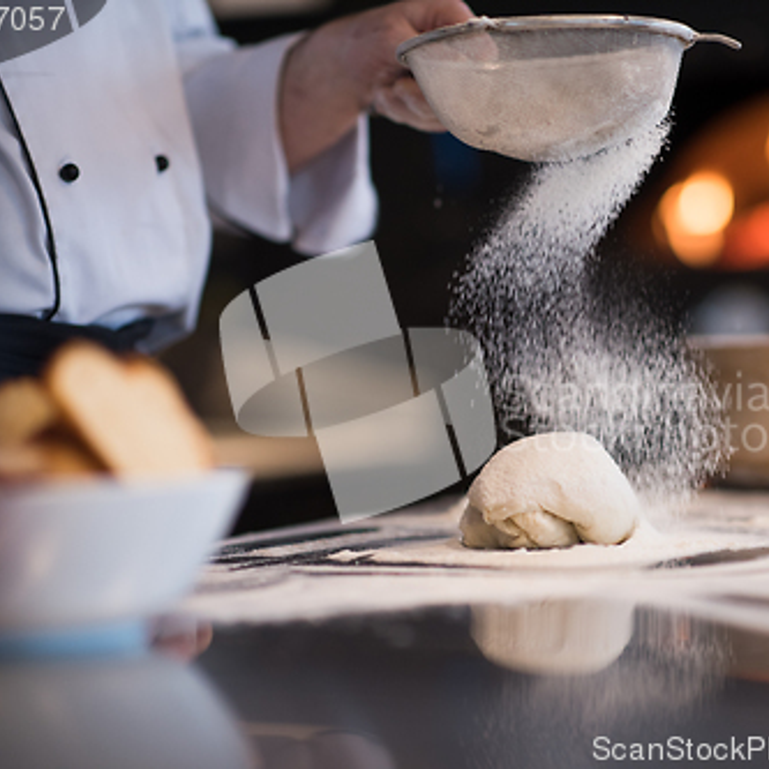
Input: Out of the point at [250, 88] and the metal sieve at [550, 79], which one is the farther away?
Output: The point at [250, 88]
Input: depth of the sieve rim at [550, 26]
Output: Approximately 1.09 m
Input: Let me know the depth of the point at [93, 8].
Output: Approximately 1.35 m
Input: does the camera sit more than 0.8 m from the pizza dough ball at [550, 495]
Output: Yes
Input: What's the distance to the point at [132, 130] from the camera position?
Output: Approximately 1.35 m
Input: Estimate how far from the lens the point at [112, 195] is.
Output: Approximately 1.33 m
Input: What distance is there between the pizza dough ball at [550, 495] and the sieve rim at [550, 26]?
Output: Approximately 0.32 m
